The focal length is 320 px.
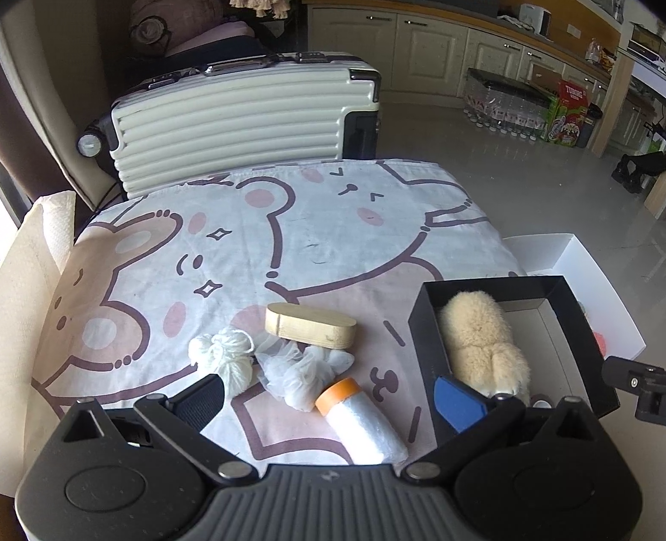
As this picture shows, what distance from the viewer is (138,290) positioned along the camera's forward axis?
1.217 ft

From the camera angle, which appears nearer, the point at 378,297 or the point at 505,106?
the point at 378,297

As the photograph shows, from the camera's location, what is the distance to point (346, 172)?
1.768 ft

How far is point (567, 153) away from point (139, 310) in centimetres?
181.6

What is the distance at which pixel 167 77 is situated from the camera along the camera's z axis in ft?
1.48

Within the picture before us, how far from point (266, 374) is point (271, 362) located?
12 millimetres

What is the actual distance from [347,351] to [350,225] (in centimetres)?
19.6

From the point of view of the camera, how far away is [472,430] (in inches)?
2.78

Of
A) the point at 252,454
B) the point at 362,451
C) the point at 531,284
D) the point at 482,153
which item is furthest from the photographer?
the point at 482,153

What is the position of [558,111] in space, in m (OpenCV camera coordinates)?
(1.091, -0.812, 1.127)

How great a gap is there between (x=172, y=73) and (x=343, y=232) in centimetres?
45.3

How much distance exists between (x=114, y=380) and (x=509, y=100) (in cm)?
156.6

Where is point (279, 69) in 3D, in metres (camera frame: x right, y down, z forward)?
(-0.086, -0.339, 0.450)

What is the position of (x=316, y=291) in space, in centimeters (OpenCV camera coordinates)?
(-1.9, 2.5, 37.3)

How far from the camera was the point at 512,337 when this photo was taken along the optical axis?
0.850 feet

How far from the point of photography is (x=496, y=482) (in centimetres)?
4.8

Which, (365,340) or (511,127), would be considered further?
(511,127)

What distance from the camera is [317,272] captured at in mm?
392

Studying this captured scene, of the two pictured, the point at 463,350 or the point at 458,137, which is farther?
the point at 458,137

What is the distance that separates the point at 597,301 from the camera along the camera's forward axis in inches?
20.17

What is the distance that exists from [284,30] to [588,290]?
1238 mm

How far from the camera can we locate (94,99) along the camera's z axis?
46.6cm

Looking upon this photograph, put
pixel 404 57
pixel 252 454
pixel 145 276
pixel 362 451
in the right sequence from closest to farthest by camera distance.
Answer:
1. pixel 362 451
2. pixel 252 454
3. pixel 145 276
4. pixel 404 57
